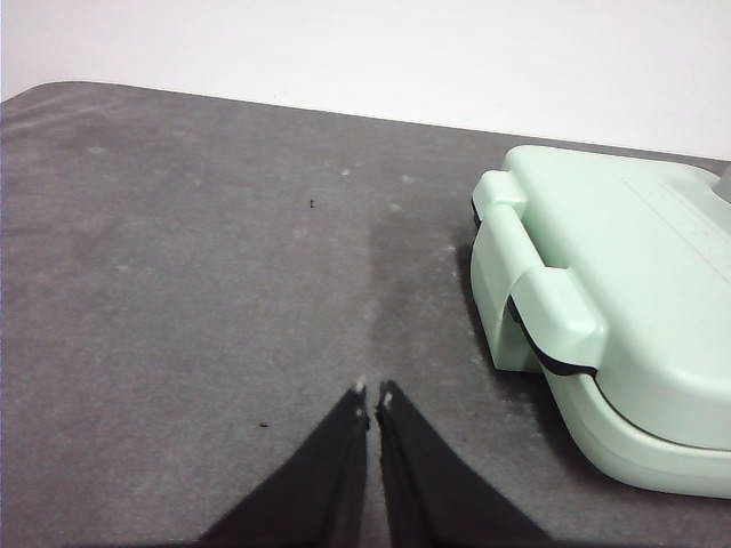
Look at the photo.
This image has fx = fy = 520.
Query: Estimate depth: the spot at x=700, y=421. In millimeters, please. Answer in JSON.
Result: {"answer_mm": 197}
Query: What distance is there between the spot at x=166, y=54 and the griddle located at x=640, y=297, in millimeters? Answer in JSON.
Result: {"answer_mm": 624}
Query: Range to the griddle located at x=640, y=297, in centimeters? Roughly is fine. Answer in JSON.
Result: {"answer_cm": 23}
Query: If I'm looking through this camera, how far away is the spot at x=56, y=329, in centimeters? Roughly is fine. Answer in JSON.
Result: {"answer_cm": 29}
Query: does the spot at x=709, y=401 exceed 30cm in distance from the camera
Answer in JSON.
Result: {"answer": false}
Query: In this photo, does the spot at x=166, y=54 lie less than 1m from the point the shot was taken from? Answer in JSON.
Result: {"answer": true}
